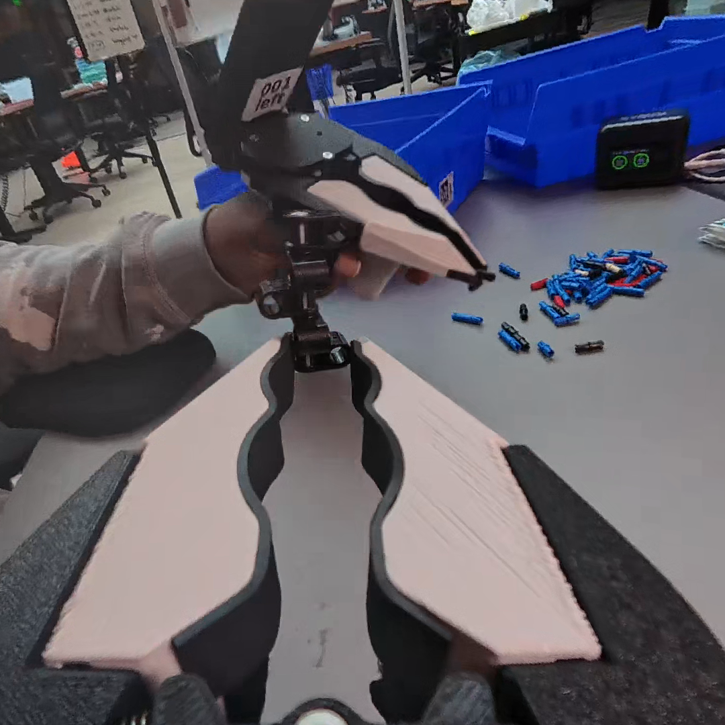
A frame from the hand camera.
distance camera to the surface at [158, 387] (inches): 14.8
which farther the surface at [719, 202] or the surface at [597, 21]: surface at [597, 21]
the surface at [576, 417] range from camera (inches): 11.7
distance from the surface at [719, 202] to the surface at [158, 387] (inches): 19.3
the surface at [80, 619] camera distance (inches): 2.5
